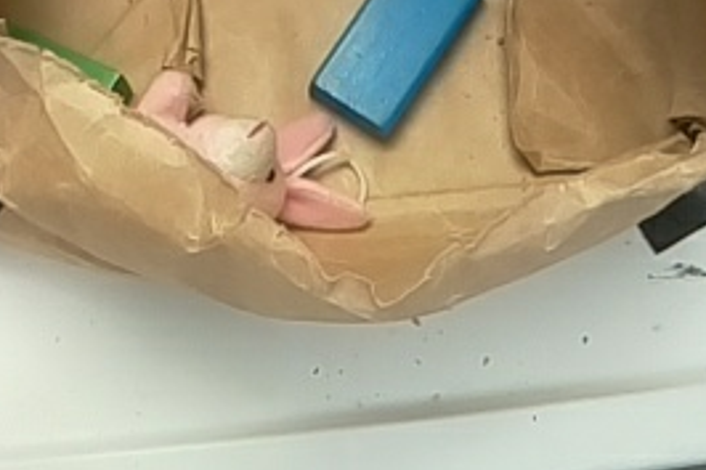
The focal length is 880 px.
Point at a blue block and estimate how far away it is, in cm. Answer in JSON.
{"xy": [402, 33], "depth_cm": 27.5}
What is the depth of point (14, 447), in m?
0.28
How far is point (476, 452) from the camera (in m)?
0.28
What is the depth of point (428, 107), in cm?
28.5
